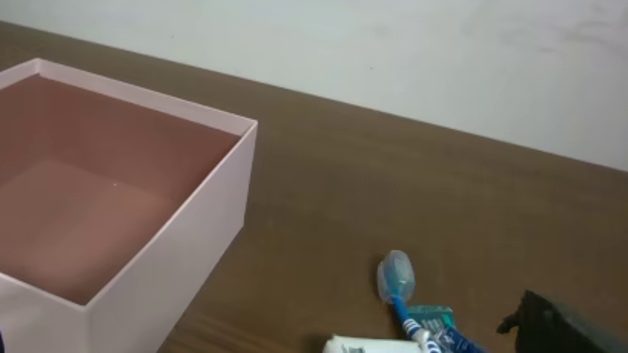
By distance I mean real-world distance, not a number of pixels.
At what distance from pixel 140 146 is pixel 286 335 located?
0.180m

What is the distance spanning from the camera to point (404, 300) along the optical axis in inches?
13.35

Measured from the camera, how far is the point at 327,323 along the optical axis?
12.79 inches

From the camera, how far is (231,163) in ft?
1.012

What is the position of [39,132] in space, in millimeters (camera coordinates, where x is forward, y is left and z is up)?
(385, 229, 36)

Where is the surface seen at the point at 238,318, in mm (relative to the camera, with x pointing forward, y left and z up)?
(311, 47, -88)

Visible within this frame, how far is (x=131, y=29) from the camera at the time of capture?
641 mm

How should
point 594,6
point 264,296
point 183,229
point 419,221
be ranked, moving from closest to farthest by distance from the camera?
point 183,229 → point 264,296 → point 419,221 → point 594,6

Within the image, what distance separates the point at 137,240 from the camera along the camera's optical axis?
1.144 feet

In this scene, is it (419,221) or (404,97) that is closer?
(419,221)

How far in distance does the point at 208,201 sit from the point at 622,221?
41.0 centimetres

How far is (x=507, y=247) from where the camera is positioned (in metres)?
0.436

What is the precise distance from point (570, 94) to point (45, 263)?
54.3 cm

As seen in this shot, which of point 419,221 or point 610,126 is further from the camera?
point 610,126

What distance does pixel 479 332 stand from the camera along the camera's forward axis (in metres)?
0.347

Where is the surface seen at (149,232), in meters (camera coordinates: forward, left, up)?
(0.359, 0.122, -0.042)

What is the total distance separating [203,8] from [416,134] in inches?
11.93

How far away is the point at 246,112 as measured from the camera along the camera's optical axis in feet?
1.836

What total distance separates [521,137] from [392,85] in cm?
15.7

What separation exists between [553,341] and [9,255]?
1.070 ft

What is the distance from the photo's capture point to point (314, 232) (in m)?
0.401

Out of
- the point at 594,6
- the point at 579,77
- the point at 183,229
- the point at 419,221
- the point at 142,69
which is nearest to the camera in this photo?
the point at 183,229

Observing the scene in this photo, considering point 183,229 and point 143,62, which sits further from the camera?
point 143,62
